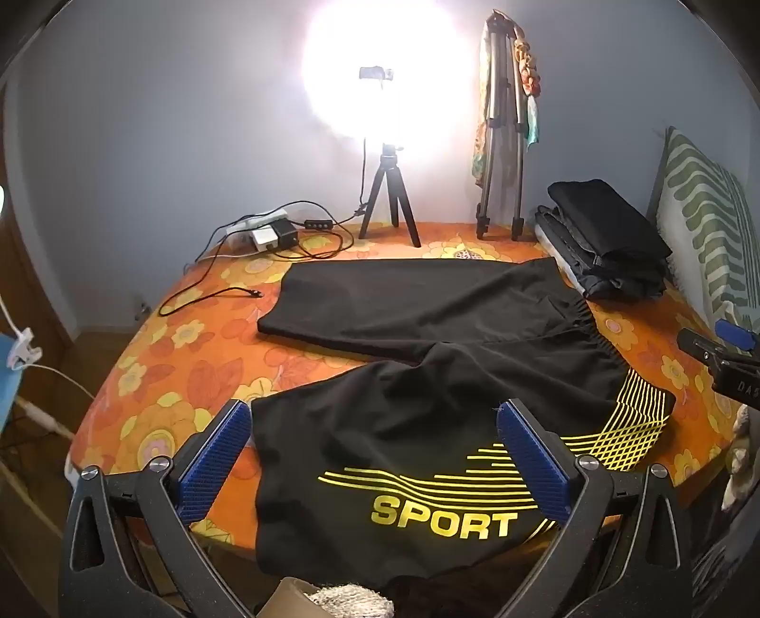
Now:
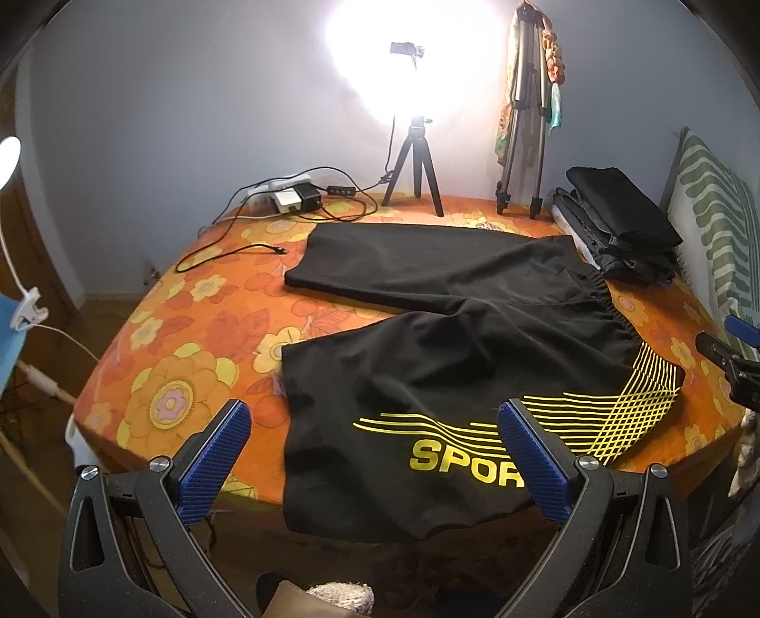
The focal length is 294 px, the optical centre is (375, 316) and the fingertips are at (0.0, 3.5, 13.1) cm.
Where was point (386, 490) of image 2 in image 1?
[348, 542]
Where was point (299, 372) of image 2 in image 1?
[268, 426]
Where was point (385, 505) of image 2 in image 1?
[347, 555]
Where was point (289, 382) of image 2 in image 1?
[259, 437]
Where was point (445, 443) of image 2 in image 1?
[404, 499]
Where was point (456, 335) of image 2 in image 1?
[421, 386]
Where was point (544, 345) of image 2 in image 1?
[517, 388]
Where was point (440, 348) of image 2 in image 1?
[405, 400]
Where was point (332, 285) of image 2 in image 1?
[302, 333]
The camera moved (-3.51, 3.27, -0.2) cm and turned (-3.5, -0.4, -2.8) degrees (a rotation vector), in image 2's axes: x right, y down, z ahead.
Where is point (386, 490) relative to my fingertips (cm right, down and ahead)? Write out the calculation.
In image 1: (348, 542)
Lens distortion: too large to triangulate
Depth by eye ≈ 18.4 cm
Right of the camera ≈ 0.8 cm
Down from the camera ≈ 12.5 cm
Offset = (right, down, depth) − fingertips = (0.8, 12.5, 18.4) − (0.0, 3.5, 13.1) = (0.8, 9.0, 5.3) cm
If I closed now, would that point be between the fingertips? no
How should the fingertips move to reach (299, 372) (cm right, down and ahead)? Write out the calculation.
In image 1: (268, 426)
Lens distortion: too large to triangulate
Depth by eye ≈ 26.3 cm
Right of the camera ≈ -7.1 cm
Down from the camera ≈ 5.2 cm
Offset = (right, down, depth) − fingertips = (-7.1, 5.2, 26.3) − (0.0, 3.5, 13.1) = (-7.1, 1.7, 13.2) cm
If I closed now, would that point be between the fingertips? no
